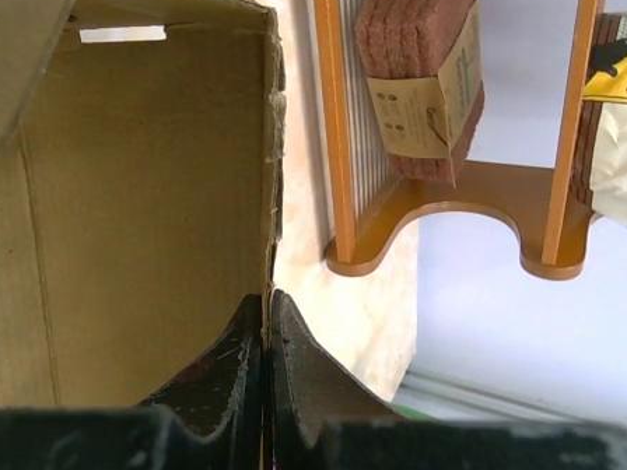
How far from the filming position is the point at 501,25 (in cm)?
52.8

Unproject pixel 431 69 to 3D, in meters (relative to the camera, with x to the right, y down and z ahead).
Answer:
(0.076, -0.108, 0.359)

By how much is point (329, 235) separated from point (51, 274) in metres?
0.25

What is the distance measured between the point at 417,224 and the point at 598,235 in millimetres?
192

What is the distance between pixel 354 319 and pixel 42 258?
35.5 centimetres

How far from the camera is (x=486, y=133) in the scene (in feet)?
1.92

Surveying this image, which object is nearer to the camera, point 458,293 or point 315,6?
point 315,6

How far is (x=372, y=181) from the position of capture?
477mm

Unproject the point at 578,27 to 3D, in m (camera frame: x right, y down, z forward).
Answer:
(0.143, -0.112, 0.301)

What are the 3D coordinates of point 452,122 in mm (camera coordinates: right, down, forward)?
(102, -83, 408)

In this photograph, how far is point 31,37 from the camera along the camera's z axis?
0.08m

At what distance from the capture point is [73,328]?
0.20 metres

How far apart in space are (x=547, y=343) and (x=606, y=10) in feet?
1.26

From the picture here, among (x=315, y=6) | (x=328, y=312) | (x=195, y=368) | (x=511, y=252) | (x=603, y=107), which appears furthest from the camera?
(x=511, y=252)

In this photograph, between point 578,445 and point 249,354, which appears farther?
point 249,354

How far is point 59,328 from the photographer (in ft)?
0.66

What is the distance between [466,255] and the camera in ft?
2.22

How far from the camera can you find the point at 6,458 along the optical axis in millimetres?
31

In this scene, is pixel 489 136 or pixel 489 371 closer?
pixel 489 136

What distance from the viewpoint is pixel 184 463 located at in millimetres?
34

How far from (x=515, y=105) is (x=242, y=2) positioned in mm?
496

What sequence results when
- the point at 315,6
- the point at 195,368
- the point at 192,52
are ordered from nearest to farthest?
1. the point at 195,368
2. the point at 192,52
3. the point at 315,6

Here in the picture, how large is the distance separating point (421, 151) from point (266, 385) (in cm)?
35.2
